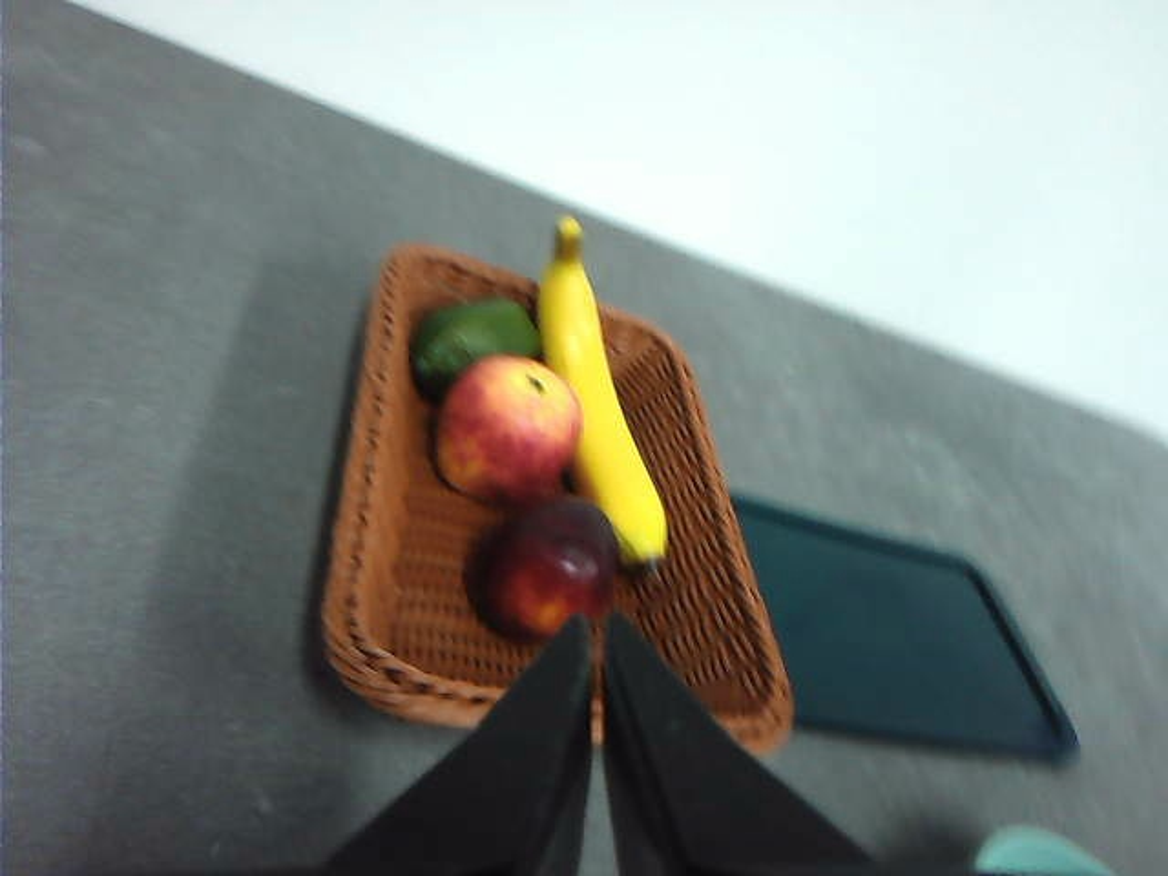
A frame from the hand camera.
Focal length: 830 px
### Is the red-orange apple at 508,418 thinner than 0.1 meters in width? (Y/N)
Y

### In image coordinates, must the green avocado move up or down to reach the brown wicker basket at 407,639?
down

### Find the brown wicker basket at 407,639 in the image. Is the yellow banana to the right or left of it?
right

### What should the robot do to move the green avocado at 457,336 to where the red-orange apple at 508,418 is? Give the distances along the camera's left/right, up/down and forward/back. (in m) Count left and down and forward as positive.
(-0.032, 0.044, -0.050)

